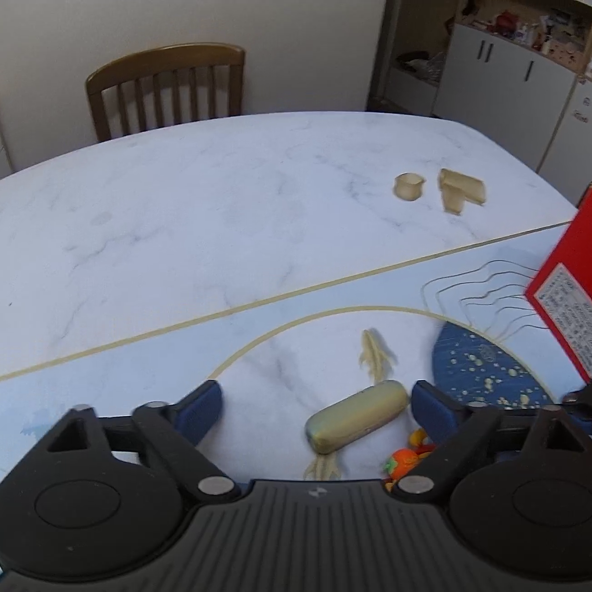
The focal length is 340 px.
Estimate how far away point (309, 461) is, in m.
0.151
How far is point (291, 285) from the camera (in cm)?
21.9
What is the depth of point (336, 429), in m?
0.143
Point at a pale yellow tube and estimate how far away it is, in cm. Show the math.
Position in the image: (344, 422)
Endpoints: (347, 397), (366, 434)
Apparent span = sqrt((366 - 347)**2 + (434 - 397)**2) = 42 px
Real span ~ 1.9 cm
Distance = focal length * real span / apparent span = 340 * 1.9 / 42 = 15.4 cm
